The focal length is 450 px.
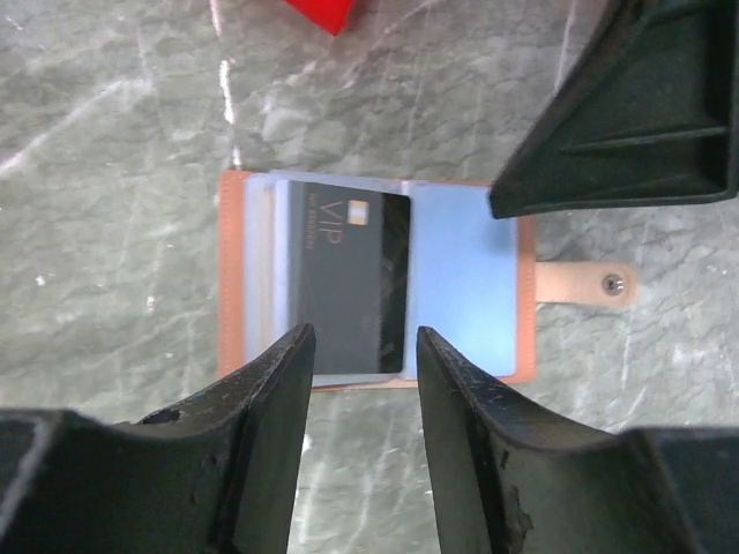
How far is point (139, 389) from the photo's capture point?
0.206m

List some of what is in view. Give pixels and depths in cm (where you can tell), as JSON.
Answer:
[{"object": "card holder", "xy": [231, 289], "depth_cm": 21.4}, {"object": "dark card", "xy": [346, 277], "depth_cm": 20.7}, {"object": "red bin", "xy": [325, 10]}]

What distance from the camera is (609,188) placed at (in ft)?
0.545

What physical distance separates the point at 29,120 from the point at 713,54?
263 mm

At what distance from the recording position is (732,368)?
268 millimetres

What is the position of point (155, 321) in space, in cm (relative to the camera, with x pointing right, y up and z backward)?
(-9.9, -1.9, -20.8)

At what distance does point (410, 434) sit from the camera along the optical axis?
0.230m

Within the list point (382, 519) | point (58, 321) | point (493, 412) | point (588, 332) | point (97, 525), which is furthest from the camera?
point (588, 332)

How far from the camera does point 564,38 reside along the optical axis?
251 millimetres

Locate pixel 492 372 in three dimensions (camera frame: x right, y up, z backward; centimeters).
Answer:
(6.2, -4.6, -22.6)

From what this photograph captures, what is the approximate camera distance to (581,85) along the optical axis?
150mm

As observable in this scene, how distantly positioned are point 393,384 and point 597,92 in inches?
6.05

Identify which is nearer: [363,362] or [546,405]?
[363,362]

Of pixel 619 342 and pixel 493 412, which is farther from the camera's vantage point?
pixel 619 342

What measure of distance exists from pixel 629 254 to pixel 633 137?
12.6cm

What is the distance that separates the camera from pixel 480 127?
0.788 feet

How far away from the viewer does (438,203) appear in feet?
0.727

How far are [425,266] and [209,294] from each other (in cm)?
10.4
